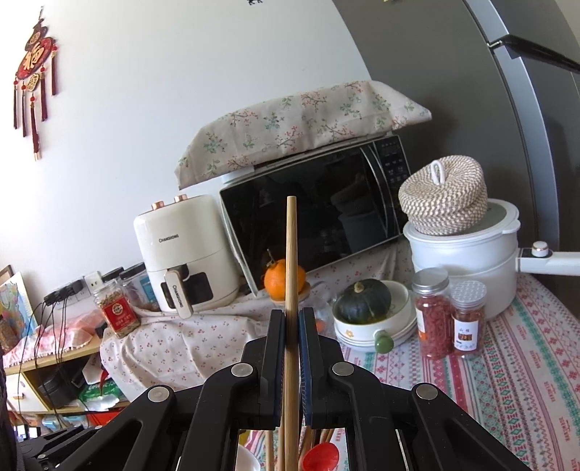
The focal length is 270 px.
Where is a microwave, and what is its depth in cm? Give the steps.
Location: (345, 187)
Edges: (300, 154), (342, 258)
Size in the image = sqrt((342 - 300)**2 + (258 - 154)**2) = 112 px
Real size ~ 26.1 cm
Distance = focal length * real size / size in the image = 270 * 26.1 / 112 = 62.9 cm
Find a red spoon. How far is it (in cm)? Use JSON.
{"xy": [323, 457], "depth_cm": 14.4}
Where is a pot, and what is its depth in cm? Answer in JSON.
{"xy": [486, 254], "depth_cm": 33.7}
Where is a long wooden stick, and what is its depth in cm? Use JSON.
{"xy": [290, 354], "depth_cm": 10.9}
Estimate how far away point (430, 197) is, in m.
0.364
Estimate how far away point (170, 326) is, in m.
0.608
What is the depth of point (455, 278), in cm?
36.8
